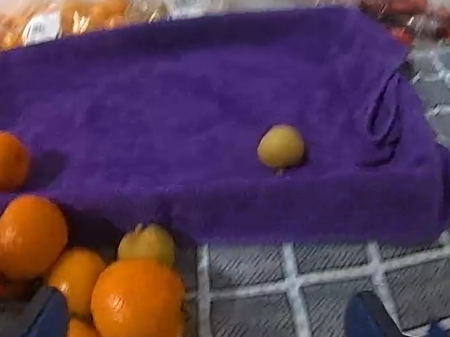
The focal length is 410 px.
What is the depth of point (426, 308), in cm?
16.2
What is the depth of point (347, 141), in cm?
23.9
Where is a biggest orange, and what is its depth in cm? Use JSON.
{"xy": [137, 301], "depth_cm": 15.2}
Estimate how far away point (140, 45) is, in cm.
33.9
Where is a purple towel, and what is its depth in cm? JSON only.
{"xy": [144, 123], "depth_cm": 28.3}
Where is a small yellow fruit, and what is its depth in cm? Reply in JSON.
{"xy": [151, 241], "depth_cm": 18.7}
